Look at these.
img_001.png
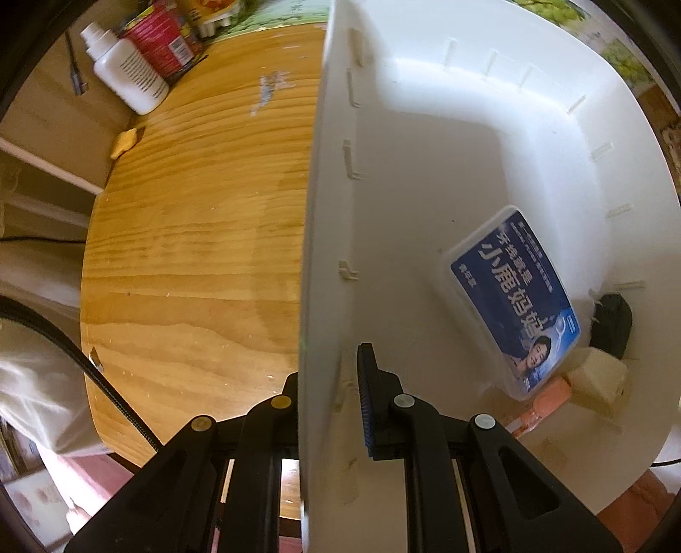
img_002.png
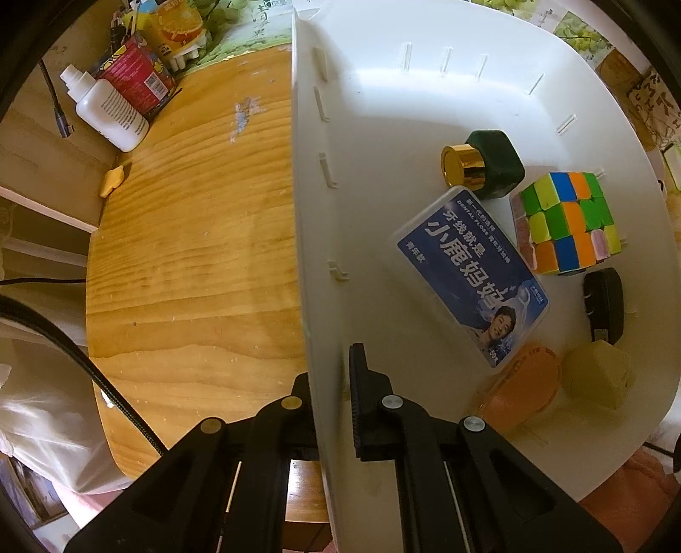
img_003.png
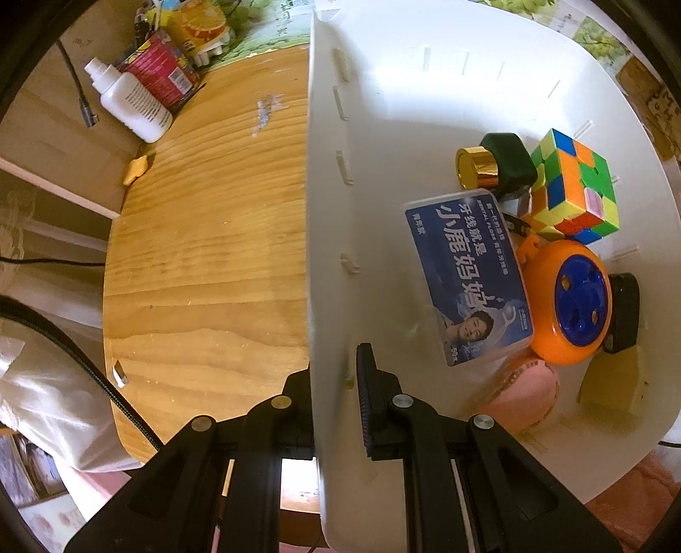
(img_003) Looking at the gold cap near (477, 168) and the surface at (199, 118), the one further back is the surface at (199, 118).
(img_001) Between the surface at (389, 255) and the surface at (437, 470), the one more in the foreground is the surface at (437, 470).
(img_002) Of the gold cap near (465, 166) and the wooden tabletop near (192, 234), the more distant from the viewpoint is the wooden tabletop.
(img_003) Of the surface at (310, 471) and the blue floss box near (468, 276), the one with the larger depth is the surface at (310, 471).
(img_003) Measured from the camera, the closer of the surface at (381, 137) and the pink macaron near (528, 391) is the pink macaron near (528, 391).
